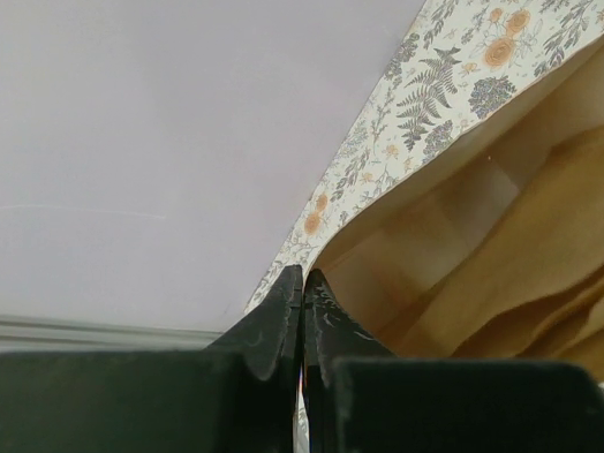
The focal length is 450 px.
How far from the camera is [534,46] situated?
0.527m

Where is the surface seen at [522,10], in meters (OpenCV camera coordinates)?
(0.277, -0.271, 0.547)

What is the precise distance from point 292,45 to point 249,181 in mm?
219

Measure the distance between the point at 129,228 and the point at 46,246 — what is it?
111 mm

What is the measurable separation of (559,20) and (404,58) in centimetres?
23.4

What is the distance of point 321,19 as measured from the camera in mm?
628

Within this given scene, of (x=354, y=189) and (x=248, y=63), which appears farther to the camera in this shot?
(x=354, y=189)

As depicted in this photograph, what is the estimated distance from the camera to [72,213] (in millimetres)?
620

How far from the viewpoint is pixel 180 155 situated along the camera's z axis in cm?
64.5

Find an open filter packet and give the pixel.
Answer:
[492,221]

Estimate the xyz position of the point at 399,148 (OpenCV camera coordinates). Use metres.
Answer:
(0.144, -0.116, 0.661)

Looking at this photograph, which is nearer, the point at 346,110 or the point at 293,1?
the point at 293,1

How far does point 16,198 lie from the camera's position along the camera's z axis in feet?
1.888

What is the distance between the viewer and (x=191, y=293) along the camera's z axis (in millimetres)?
802

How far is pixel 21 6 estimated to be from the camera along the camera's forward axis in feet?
1.544

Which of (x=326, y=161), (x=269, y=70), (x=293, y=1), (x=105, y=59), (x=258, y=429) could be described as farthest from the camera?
(x=326, y=161)

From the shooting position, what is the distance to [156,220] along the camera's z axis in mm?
686

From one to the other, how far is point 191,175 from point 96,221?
5.88 inches
